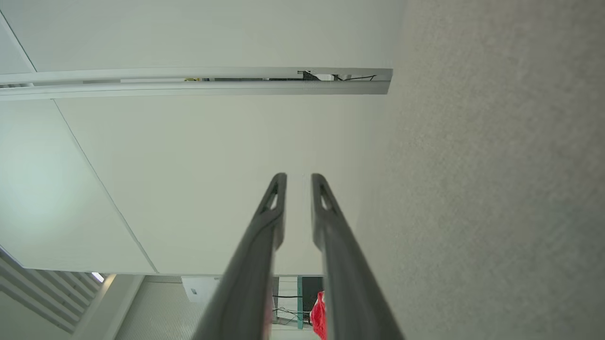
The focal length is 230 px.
What is the direct line distance between the point at 292,234 and the point at 201,224?
a) 1142 millimeters
b) 570 millimeters
c) 807 millimeters
d) 402 millimeters
-> d) 402 millimeters
Is the point at 232,71 more remote from the camera than the point at 133,140?
a) No
b) Yes
-> a) No
The point at 201,224 is it farther from camera than the point at 512,318?
a) No
b) Yes
-> b) Yes
